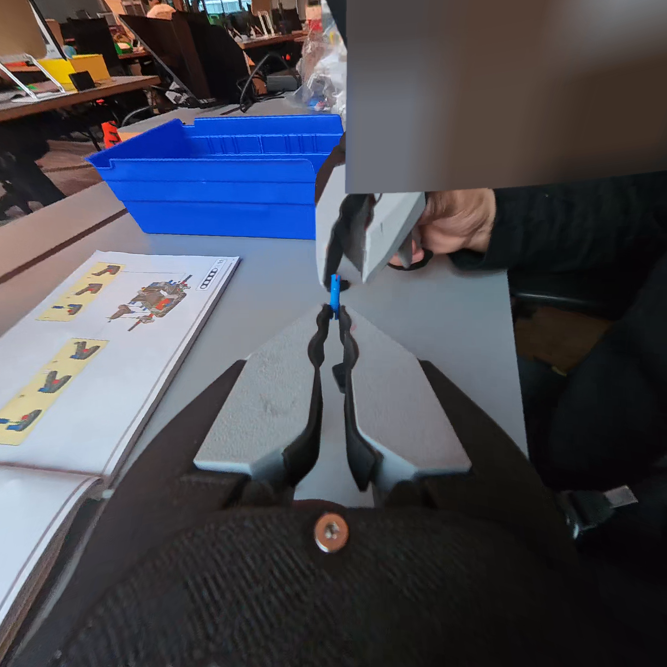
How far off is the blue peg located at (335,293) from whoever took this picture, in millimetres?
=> 143 millimetres
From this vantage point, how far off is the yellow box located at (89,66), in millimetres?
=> 1602 millimetres
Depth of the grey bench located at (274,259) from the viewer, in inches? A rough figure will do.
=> 14 inches
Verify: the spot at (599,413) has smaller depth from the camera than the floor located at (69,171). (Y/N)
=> Y
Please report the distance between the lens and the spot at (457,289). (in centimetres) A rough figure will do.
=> 30 centimetres
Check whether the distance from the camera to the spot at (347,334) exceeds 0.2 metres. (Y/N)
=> N
